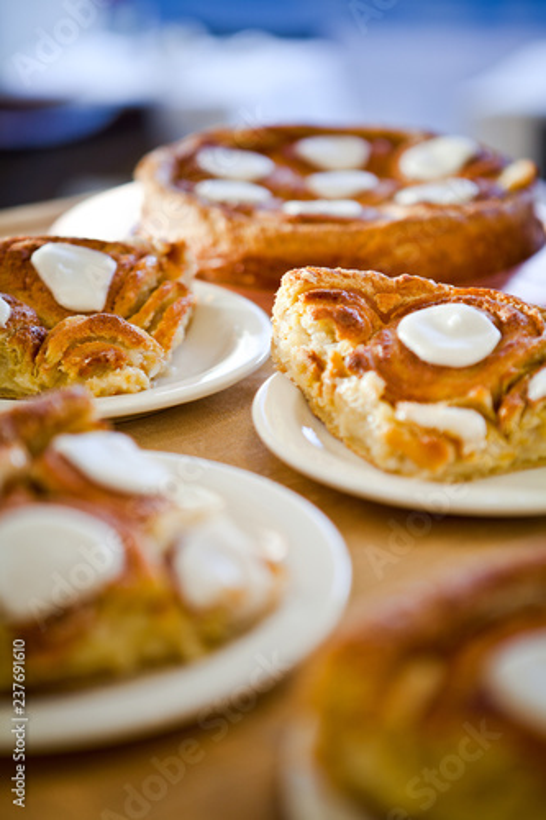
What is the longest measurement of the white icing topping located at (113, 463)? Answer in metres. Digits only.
0.046
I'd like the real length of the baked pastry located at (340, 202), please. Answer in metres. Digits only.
0.225
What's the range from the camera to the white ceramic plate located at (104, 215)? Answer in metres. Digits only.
0.917
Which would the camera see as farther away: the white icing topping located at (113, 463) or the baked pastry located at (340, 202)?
baked pastry
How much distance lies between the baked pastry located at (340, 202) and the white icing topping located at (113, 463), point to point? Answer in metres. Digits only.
0.357
